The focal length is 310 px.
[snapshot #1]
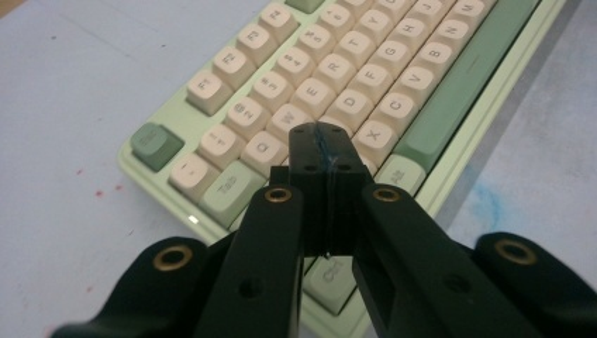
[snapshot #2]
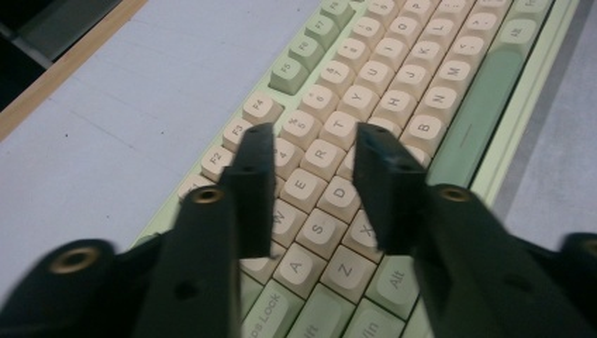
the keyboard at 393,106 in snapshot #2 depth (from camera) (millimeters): 154
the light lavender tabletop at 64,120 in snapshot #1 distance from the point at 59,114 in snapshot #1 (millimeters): 7
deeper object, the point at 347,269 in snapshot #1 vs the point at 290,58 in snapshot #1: point at 290,58 in snapshot #1
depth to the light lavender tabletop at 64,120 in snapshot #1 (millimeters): 208
